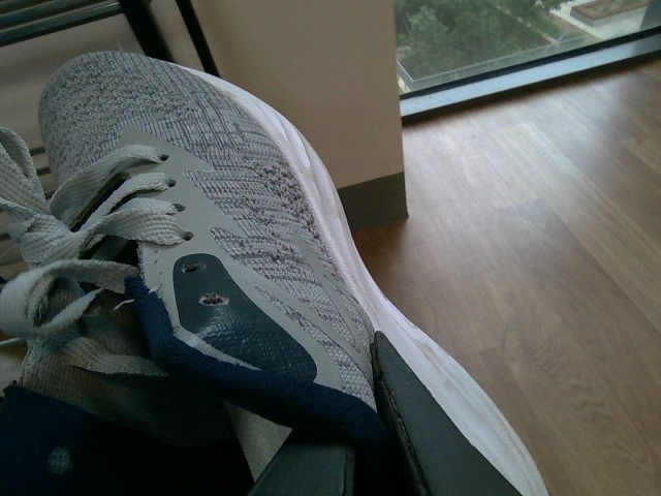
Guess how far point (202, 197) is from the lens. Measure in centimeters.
10.4 cm from the camera.
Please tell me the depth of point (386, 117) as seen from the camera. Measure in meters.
I'd estimate 0.596 m.
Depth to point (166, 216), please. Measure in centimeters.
Depth: 9.1 cm.
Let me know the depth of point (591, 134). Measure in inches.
About 37.9 in.
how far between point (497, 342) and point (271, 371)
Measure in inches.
Approximately 25.6 in.
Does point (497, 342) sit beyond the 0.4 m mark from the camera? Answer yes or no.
yes
